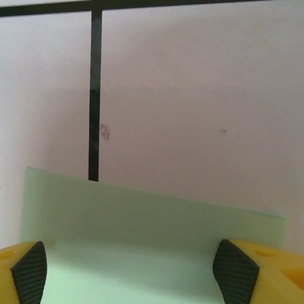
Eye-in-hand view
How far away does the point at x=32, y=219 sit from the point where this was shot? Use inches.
4.0 inches
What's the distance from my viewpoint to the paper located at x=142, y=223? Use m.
0.097 metres
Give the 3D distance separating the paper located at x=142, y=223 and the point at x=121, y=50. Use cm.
6.2 centimetres
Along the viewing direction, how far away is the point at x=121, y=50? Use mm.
92 millimetres
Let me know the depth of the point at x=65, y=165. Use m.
0.099 metres
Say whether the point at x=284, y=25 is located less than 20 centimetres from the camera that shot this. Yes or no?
yes
